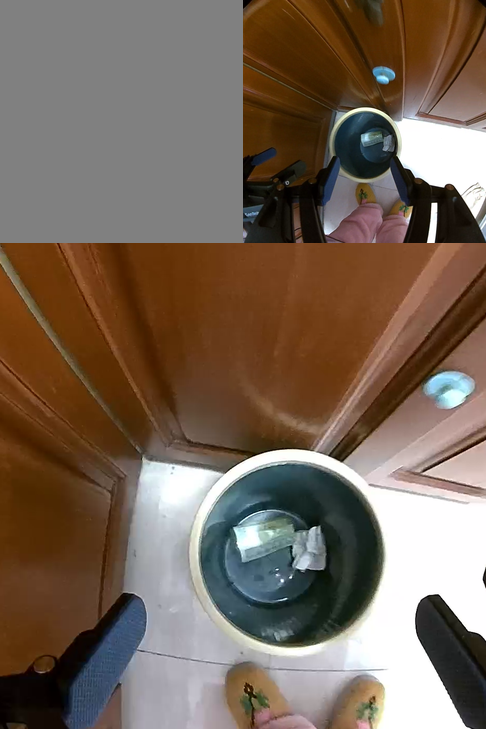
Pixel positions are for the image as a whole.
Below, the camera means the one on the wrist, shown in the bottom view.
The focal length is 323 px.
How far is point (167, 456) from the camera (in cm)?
53.3
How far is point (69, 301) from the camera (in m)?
0.165
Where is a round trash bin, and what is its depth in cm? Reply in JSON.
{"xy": [216, 613], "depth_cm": 33.5}
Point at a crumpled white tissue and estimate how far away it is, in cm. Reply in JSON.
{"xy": [308, 548], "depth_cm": 54.3}
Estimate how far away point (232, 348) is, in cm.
23.1
